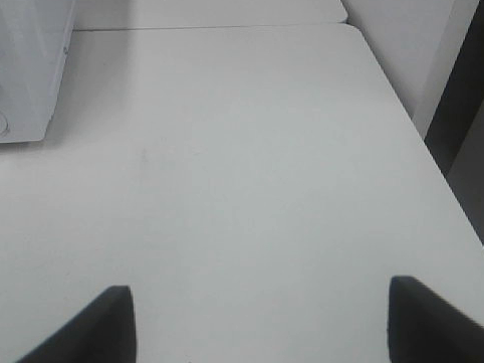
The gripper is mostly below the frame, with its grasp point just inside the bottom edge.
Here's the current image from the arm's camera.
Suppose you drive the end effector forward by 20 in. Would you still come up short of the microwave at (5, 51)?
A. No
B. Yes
A
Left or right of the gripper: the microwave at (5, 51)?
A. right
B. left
B
